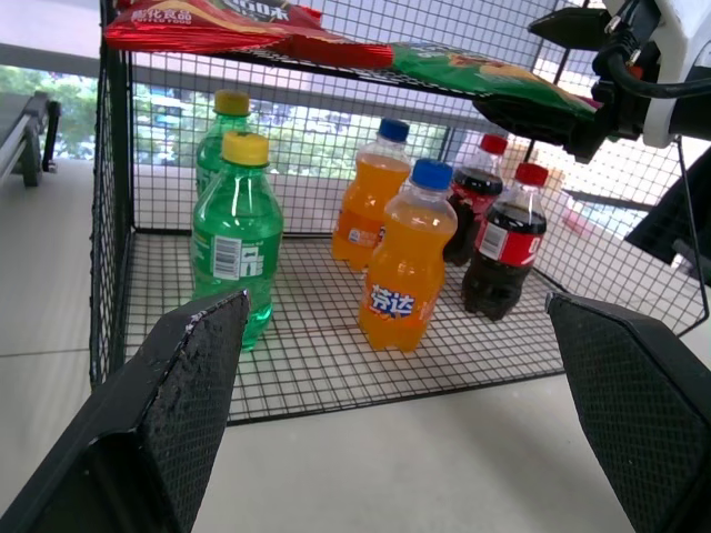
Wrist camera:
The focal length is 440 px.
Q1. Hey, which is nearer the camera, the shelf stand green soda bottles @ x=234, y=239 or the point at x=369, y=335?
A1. shelf stand green soda bottles @ x=234, y=239

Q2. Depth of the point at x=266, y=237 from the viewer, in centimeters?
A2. 28.7

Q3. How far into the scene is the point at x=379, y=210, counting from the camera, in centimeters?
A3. 43.2

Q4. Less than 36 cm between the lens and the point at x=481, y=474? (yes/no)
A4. Yes.

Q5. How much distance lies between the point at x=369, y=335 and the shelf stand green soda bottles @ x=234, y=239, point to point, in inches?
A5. 5.7

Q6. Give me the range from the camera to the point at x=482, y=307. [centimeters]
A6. 43.3

